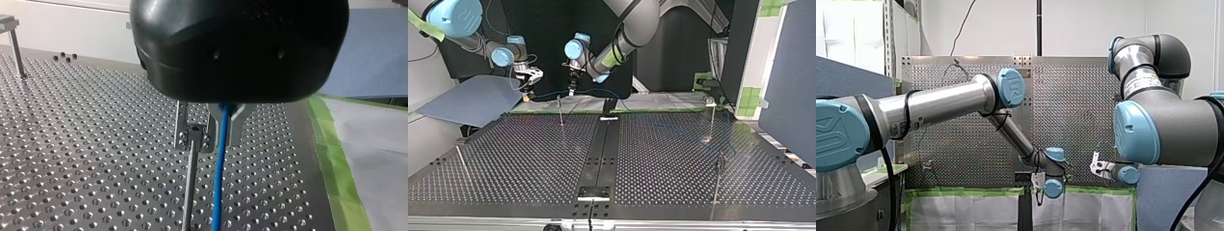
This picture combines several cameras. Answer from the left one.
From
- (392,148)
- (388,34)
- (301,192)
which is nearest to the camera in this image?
(301,192)

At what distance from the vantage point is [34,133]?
410 millimetres

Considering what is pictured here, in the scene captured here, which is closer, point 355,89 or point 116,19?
point 355,89

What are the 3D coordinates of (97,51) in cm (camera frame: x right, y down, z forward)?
(-43.5, -29.0, 116.5)

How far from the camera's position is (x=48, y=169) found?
347mm

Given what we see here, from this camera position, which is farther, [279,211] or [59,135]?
[59,135]

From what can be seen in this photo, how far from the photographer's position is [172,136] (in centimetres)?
44.4

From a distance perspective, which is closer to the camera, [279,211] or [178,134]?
[178,134]

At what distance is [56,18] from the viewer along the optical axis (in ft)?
3.73

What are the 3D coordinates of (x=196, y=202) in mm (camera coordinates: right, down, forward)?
(-12, 87, 326)

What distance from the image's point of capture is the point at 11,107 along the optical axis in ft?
1.52

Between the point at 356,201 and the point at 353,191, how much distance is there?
2.0cm

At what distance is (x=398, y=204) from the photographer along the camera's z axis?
1.203ft

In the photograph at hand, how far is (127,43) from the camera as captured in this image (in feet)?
3.69

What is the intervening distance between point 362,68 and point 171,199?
2.129ft

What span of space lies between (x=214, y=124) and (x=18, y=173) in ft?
0.84

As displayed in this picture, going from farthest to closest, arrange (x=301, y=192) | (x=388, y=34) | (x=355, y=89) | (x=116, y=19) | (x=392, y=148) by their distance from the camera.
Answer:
1. (x=116, y=19)
2. (x=388, y=34)
3. (x=355, y=89)
4. (x=392, y=148)
5. (x=301, y=192)

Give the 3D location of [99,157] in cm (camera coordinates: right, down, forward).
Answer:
(-13.9, 4.2, 37.8)

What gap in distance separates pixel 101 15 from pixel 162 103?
0.74m

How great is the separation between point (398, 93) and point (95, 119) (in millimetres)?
645

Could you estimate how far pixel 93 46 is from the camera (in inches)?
45.60

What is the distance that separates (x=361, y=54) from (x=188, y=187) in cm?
73.9

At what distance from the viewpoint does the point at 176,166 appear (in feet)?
1.24
